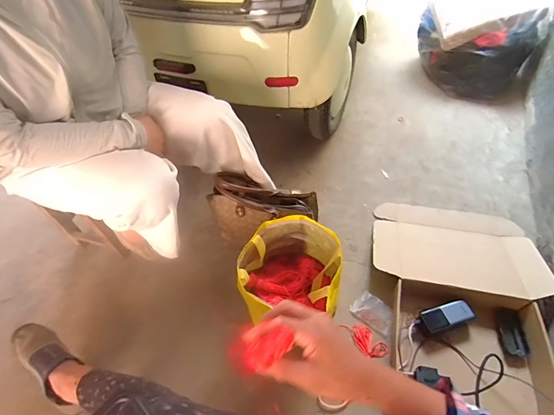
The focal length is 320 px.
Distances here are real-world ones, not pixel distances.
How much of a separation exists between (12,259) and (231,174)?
0.782 meters

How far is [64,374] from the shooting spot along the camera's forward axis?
712mm

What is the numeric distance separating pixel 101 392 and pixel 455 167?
122.8 cm

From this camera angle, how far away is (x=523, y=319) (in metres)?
0.792

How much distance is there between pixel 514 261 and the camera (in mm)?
875

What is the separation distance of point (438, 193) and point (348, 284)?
1.569 feet

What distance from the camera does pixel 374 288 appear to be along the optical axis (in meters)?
0.931

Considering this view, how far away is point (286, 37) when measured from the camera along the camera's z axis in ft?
2.983

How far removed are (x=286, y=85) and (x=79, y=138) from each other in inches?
24.06

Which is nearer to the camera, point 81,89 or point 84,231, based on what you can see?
point 81,89

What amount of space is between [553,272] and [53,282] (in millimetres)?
1389

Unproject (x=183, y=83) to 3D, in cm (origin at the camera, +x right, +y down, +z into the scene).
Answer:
(-31.4, -41.8, 108.7)

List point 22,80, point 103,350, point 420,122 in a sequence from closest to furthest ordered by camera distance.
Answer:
point 22,80, point 103,350, point 420,122

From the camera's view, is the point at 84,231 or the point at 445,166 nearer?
the point at 84,231

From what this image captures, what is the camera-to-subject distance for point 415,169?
1194mm

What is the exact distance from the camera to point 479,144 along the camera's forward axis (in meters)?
1.223

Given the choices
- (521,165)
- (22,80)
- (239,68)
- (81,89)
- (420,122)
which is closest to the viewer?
(22,80)

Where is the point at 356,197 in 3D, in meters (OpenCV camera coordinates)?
(0.281, -0.037, 1.146)

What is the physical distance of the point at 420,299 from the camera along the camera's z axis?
85.0 cm

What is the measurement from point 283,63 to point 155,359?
0.900 m

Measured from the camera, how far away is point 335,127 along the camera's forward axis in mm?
1324

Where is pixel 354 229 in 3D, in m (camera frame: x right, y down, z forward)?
(0.252, 0.070, 1.045)

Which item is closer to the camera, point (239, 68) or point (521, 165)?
point (239, 68)
